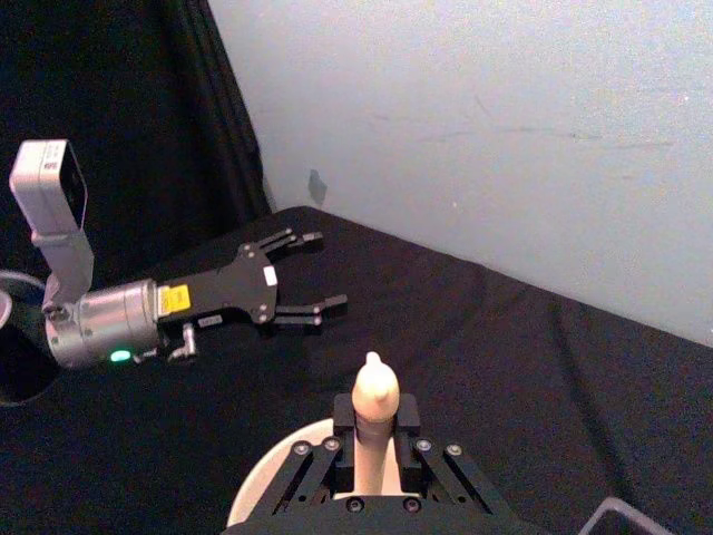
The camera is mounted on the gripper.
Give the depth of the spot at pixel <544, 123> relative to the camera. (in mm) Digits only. 419
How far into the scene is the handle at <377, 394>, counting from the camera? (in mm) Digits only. 139
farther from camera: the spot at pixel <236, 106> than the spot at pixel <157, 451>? Yes
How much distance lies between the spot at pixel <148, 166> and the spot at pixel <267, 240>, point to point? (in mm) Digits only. 609
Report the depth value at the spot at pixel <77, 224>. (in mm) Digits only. 251
